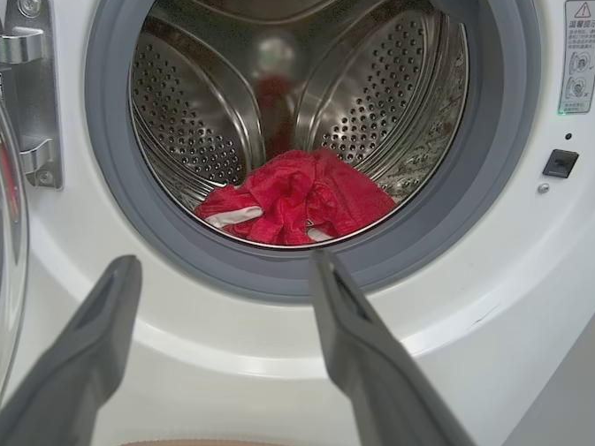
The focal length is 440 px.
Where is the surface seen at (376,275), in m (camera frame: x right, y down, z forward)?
(0.065, 0.044, 0.381)

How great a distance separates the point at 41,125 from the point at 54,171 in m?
0.04

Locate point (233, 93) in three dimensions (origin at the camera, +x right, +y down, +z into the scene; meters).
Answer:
(-0.088, -0.179, 0.578)

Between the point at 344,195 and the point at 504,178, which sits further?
the point at 344,195

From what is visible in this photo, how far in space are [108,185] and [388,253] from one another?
0.23m

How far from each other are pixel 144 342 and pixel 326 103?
0.41 m

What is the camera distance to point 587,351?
89.1 centimetres

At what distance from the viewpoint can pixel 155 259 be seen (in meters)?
0.34

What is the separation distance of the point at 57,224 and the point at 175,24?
32.0 cm

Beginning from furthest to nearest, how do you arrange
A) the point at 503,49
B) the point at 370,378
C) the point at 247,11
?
the point at 247,11, the point at 503,49, the point at 370,378

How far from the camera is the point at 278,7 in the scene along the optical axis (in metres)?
0.52

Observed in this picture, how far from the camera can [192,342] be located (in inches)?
15.29

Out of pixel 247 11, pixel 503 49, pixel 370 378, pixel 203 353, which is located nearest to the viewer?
pixel 370 378

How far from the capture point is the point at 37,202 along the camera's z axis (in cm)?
29.5

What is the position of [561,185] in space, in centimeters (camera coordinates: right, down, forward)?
(20.1, -2.9, 35.5)

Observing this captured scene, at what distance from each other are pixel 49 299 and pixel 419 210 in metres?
0.32

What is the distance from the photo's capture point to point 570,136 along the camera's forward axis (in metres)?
0.33

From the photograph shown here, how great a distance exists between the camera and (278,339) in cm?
40.5

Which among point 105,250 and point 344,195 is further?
point 344,195

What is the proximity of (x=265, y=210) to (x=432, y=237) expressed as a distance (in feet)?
0.55

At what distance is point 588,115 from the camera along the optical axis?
0.33 m

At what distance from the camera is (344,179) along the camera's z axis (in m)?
0.48

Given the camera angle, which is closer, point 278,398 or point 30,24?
point 30,24
